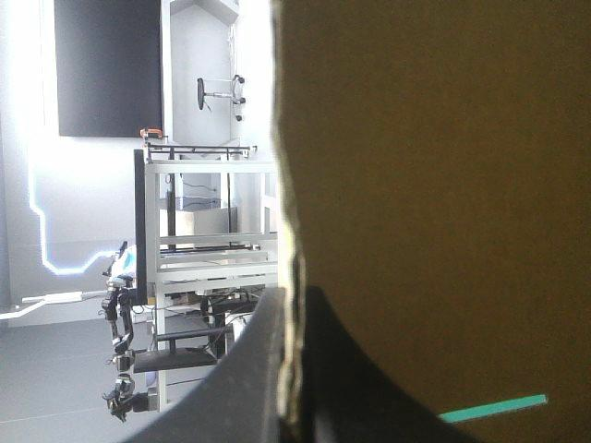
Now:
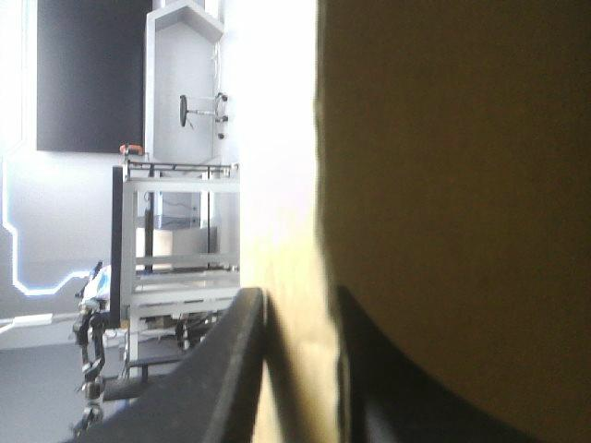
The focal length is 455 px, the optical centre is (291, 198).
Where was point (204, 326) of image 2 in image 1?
[227, 301]
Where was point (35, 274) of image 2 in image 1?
[63, 254]
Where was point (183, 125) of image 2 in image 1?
[201, 108]
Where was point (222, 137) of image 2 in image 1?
[239, 119]
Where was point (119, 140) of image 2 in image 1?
[139, 124]
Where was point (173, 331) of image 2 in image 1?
[198, 307]
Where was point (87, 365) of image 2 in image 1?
[117, 338]
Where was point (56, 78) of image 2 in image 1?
[76, 63]
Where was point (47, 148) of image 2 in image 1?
[70, 133]
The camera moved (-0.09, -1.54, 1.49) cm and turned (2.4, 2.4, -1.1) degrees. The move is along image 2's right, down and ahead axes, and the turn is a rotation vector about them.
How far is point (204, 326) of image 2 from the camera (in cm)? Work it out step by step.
Match in image 1: (227, 301)
Lens distortion: small
Without the rotation = (227, 301) rotated by (-2.4, -2.4, 1.1) degrees = (204, 321)
Shift in y = 321 − 326 = -5 px, too small to triangulate
Depth by eye ≈ 340.9 cm
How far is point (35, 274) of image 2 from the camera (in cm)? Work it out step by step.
Match in image 1: (63, 254)
Lens distortion: small
Without the rotation = (63, 254) rotated by (-2.4, -2.4, 1.1) degrees = (36, 270)
Shift in y = 270 − 274 = -4 px, too small to triangulate
Depth by eye ≈ 481.0 cm
